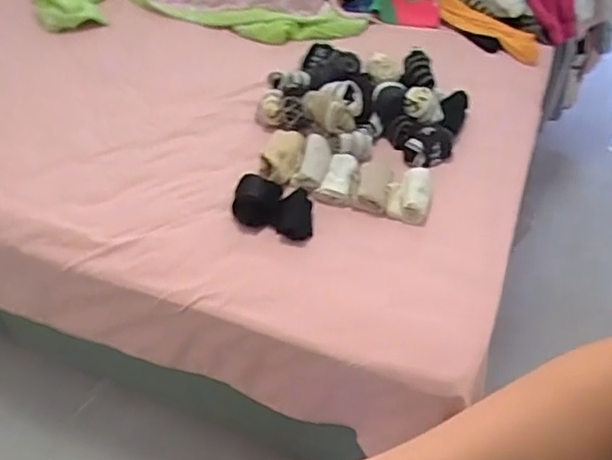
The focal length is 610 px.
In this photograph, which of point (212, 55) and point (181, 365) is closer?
point (181, 365)

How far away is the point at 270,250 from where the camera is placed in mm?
1005

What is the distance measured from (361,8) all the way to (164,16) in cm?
49.0

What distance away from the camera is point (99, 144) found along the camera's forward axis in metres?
1.165

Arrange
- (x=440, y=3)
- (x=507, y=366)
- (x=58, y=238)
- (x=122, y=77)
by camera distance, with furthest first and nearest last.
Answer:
(x=507, y=366) > (x=440, y=3) > (x=122, y=77) > (x=58, y=238)

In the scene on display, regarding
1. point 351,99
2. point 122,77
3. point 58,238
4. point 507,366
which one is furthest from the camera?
point 507,366

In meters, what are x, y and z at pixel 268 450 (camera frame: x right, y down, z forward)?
(-0.084, 0.493, 1.349)

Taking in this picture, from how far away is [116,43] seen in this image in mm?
1370

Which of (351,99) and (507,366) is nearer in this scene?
(351,99)

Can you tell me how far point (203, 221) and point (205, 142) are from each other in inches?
8.18

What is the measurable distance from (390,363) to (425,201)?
298 millimetres

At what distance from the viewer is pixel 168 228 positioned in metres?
1.031

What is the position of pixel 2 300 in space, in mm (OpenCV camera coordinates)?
(-599, 139, 1180)

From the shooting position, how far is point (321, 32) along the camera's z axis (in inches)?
56.34

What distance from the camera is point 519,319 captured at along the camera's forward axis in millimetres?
2027

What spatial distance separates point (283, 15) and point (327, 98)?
403 millimetres

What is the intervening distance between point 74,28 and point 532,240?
4.635 feet

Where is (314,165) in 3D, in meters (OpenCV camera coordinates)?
(0.015, -0.118, 1.110)

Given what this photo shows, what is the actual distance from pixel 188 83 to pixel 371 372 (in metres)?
0.727

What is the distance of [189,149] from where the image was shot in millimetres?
1168

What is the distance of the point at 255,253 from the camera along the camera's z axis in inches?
39.35

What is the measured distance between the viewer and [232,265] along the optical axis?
982 mm

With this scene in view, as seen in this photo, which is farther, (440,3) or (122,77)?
(440,3)
